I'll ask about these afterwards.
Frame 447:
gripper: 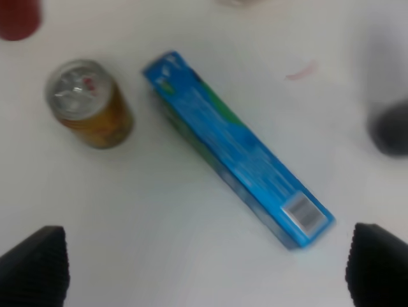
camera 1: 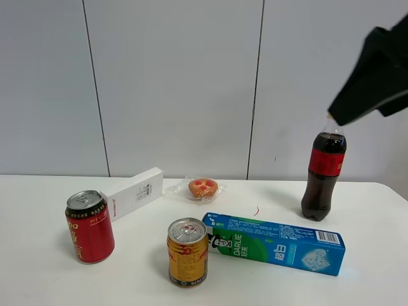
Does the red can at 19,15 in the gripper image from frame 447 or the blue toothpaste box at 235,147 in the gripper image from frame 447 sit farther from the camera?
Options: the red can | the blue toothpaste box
the red can
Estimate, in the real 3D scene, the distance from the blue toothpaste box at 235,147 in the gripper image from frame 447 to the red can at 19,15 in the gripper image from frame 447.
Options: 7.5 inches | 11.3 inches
11.3 inches
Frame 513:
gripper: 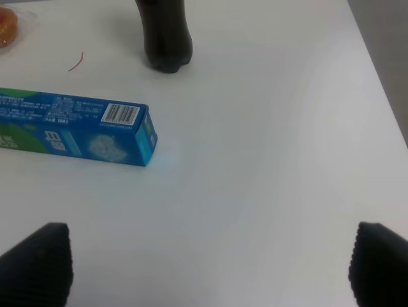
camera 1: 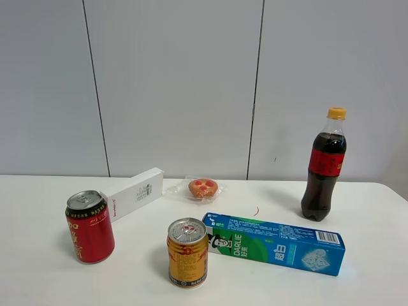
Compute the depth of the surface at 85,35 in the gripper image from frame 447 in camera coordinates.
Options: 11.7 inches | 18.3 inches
18.3 inches
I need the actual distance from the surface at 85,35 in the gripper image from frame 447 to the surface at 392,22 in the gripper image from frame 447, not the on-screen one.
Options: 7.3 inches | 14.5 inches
14.5 inches
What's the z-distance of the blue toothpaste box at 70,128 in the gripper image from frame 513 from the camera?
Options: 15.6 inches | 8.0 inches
15.6 inches
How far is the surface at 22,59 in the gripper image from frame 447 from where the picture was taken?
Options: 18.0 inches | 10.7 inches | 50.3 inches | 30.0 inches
18.0 inches
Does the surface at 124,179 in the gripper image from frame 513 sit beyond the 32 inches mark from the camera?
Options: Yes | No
No
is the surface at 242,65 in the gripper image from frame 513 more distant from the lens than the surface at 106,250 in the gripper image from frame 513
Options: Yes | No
Yes
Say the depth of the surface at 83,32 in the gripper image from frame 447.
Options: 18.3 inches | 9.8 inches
18.3 inches
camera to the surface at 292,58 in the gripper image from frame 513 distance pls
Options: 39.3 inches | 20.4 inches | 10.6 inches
20.4 inches
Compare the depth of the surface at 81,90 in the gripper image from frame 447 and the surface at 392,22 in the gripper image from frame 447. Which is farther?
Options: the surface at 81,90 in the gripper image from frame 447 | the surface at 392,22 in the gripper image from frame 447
the surface at 392,22 in the gripper image from frame 447
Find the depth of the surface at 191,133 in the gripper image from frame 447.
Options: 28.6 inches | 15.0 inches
15.0 inches
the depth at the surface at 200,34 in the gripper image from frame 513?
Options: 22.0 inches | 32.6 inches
22.0 inches
